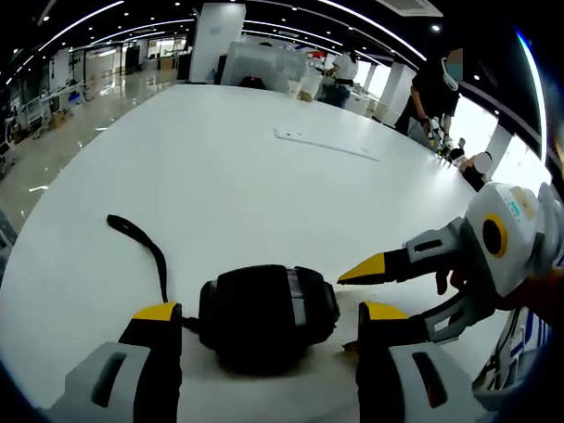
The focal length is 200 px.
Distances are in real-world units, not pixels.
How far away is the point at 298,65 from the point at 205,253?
107.4cm

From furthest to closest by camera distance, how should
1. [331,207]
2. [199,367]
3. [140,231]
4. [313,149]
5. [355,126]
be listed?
[355,126]
[313,149]
[331,207]
[140,231]
[199,367]

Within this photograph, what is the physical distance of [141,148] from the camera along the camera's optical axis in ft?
0.980

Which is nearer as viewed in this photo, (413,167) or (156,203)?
(156,203)

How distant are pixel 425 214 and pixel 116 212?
0.592m

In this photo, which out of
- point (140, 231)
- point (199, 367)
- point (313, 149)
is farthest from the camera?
point (313, 149)

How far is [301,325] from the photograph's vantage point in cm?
8.2

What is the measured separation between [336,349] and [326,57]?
6.560 m

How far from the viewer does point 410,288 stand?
0.217 meters

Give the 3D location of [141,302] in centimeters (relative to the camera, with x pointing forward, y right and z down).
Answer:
(13.0, -12.8, 8.3)

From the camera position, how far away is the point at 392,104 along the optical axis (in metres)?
4.460

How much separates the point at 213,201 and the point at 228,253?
0.082m

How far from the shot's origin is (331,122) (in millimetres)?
672

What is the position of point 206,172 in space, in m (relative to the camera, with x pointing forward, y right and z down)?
(0.287, -0.118, -0.062)

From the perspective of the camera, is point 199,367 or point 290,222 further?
point 290,222

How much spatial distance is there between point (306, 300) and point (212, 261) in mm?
128

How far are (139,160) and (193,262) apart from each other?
0.778 feet

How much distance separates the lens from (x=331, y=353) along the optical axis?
0.146m

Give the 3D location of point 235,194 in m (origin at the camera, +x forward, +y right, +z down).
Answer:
(0.265, -0.065, -0.024)

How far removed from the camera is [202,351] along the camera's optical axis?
122 millimetres

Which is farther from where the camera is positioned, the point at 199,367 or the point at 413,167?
the point at 413,167

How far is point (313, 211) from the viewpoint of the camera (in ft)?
0.913

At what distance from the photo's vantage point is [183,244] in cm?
19.1
